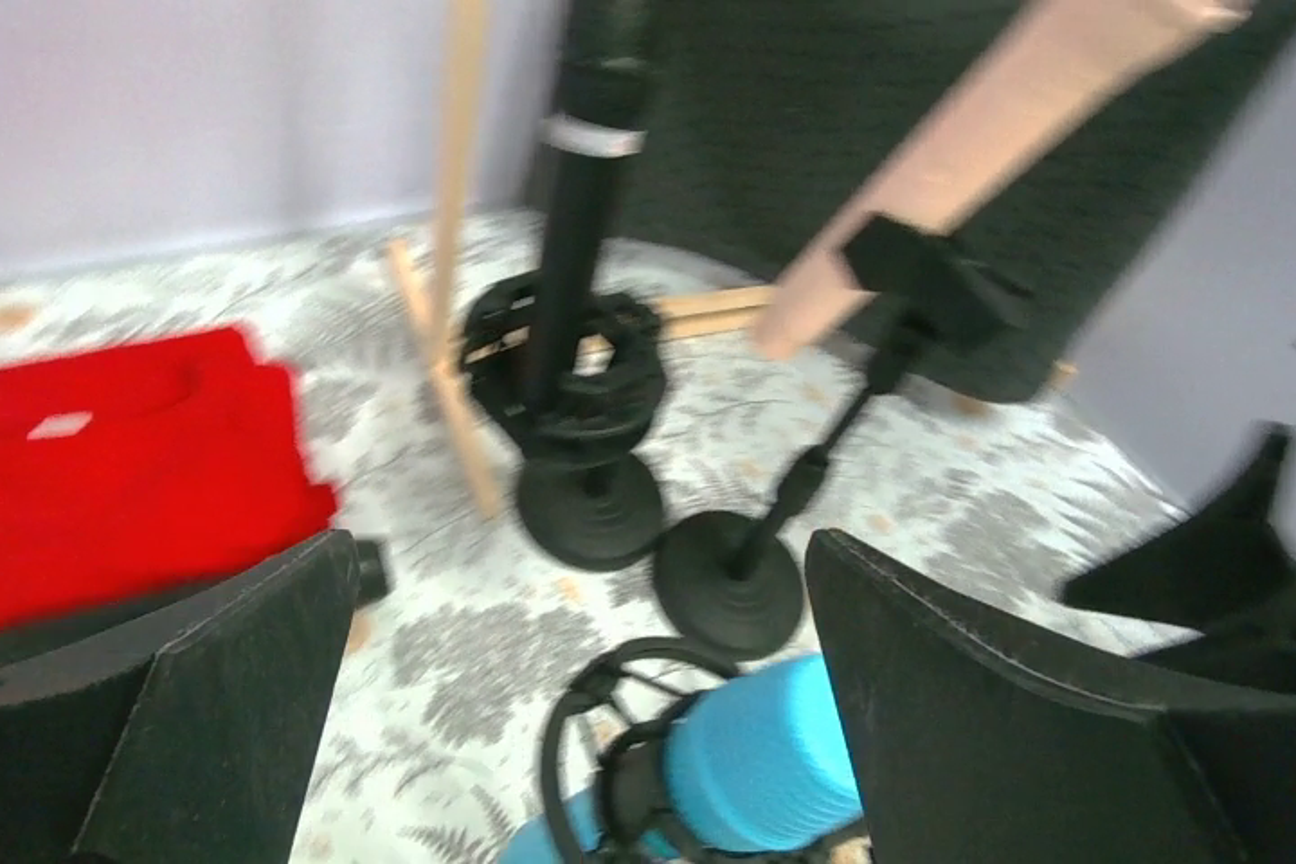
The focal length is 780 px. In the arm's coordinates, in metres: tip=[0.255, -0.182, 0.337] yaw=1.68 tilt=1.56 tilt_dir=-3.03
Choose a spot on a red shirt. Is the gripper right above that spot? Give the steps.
Red shirt: at (13, 522)
Going straight down, the gripper lands: below the image
Offset right in the image ≈ -0.274 m
Offset up in the image ≈ 0.159 m
Image right, in the arm's axes = (cos(yaw), sin(yaw)) = (cos(1.68), sin(1.68)) = (-0.109, 0.994)
Image up, in the arm's axes = (-sin(yaw), cos(yaw)) = (-0.994, -0.109)
Move = offset right × image right + offset up × image up = -0.274 × (-0.109, 0.994) + 0.159 × (-0.994, -0.109) = (-0.128, -0.290) m
Target = tip + move = (0.255, -0.182) + (-0.128, -0.290) = (0.127, -0.472) m
Length of the move = √((-0.128)² + (-0.290)²) = 0.317 m
Lined up (within 0.02 m)? 0.317 ≥ 0.02, so no
